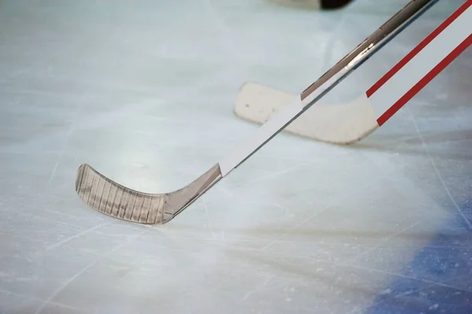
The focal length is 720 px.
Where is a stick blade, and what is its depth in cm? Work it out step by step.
Pixel: (137, 200)
Opposite edges: (77, 193), (220, 178)
Apparent size = √((220 - 77)² + (193 - 178)²) = 144 px
Physical size ≈ 32.6 cm
Distance = focal length × physical size / apparent size = 720 × 32.6 / 144 = 163.0 cm
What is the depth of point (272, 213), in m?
1.621
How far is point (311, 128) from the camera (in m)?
1.853
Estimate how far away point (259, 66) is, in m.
2.123
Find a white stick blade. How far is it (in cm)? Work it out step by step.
Pixel: (310, 120)
Opposite edges: (236, 101), (376, 128)
Apparent size = √((376 - 236)² + (128 - 101)²) = 143 px
Physical size ≈ 37.6 cm
Distance = focal length × physical size / apparent size = 720 × 37.6 / 143 = 189.3 cm
